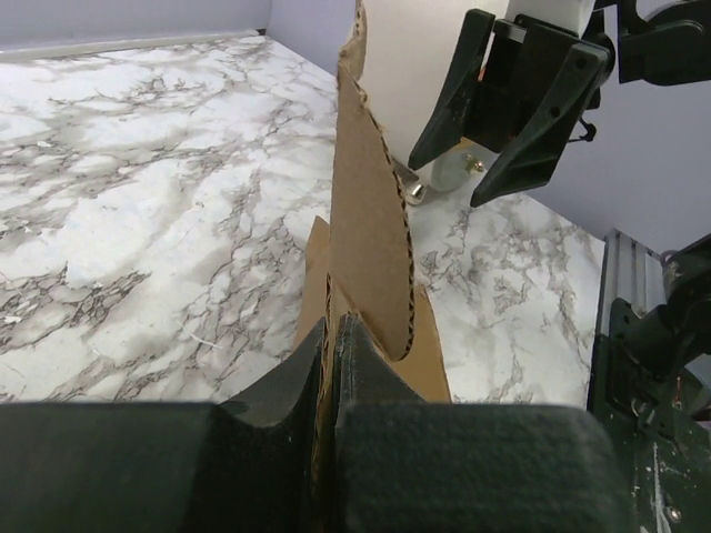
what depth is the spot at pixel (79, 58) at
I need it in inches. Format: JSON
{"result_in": 20.7}
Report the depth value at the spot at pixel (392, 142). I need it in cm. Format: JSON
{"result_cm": 53.4}
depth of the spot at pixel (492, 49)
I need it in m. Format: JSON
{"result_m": 0.342}
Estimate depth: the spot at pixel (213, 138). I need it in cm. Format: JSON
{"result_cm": 51.0}
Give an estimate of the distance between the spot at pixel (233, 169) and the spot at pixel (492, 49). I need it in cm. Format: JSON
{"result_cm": 28.8}
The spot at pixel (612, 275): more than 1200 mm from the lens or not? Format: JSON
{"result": false}
